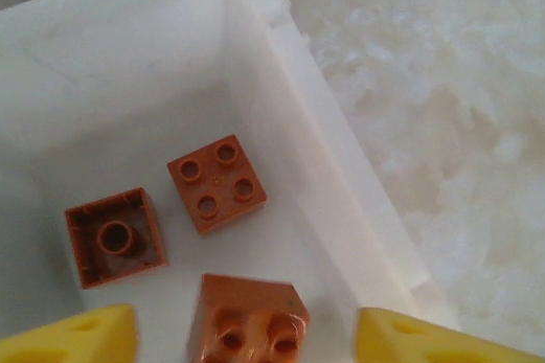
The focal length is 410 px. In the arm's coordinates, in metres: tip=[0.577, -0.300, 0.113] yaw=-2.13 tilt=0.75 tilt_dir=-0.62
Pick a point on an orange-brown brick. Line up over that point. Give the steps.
Orange-brown brick: at (247, 349)
Going straight down, the gripper lands at: (239, 321)
Offset right in the picture ≈ 0.003 m
Offset up in the picture ≈ -0.008 m
Picture right, in the arm's axes = (cos(yaw), sin(yaw)) = (cos(-2.13), sin(-2.13)) = (-0.531, -0.848)
Picture up, in the arm's axes = (-sin(yaw), cos(yaw)) = (0.848, -0.531)
Move = offset right × picture right + offset up × picture up = 0.003 × (-0.531, -0.848) + (-0.008) × (0.848, -0.531) = (-0.008, 0.002) m
Goal = tip + move = (0.577, -0.300) + (-0.008, 0.002) = (0.569, -0.298) m
Length of the move = √((-0.008)² + 0.002²) = 0.008 m
Lined up before moving (within 0.02 m)? 0.008 < 0.02, so yes
